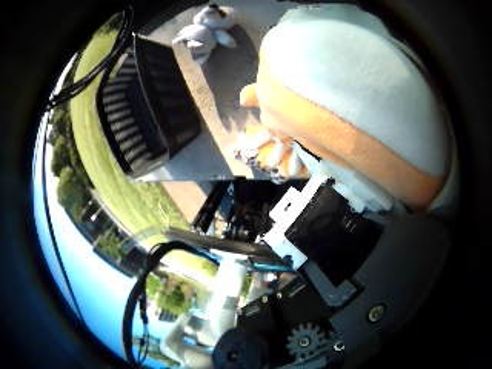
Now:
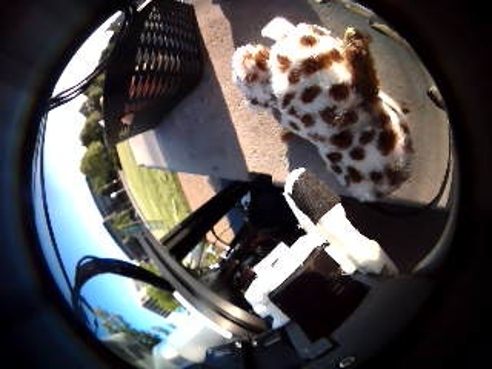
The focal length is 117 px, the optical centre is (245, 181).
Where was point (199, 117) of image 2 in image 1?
[201, 152]
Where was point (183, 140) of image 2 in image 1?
[189, 163]
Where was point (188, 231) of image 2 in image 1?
[206, 215]
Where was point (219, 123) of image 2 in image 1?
[215, 155]
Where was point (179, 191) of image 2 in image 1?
[163, 194]
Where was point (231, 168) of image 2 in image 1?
[224, 175]
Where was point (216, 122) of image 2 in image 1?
[213, 155]
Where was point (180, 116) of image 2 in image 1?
[186, 149]
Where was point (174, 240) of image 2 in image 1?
[200, 222]
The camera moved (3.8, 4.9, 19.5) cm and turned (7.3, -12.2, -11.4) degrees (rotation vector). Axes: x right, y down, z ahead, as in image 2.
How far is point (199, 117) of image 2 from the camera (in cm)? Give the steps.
Match in image 1: (201, 152)
Lens distortion: too large to triangulate
Estimated depth ≈ 18.2 cm
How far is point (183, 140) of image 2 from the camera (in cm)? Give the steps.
Match in image 1: (189, 163)
Lens distortion: too large to triangulate
Estimated depth ≈ 23.1 cm
